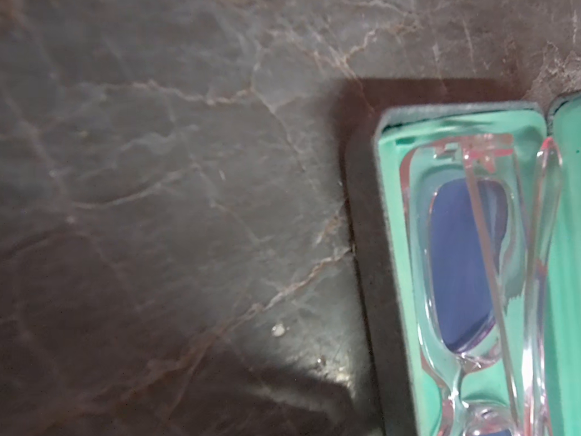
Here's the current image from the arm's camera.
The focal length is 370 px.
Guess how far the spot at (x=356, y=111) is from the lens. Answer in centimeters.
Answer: Roughly 10 centimeters.
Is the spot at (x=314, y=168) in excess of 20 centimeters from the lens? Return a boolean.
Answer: false
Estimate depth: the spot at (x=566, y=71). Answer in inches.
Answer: Estimated at 5 inches.
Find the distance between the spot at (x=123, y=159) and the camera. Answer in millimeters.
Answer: 83 millimeters or so.
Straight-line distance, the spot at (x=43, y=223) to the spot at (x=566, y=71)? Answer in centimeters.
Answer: I get 17 centimeters.
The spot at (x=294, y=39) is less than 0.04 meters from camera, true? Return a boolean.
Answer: false
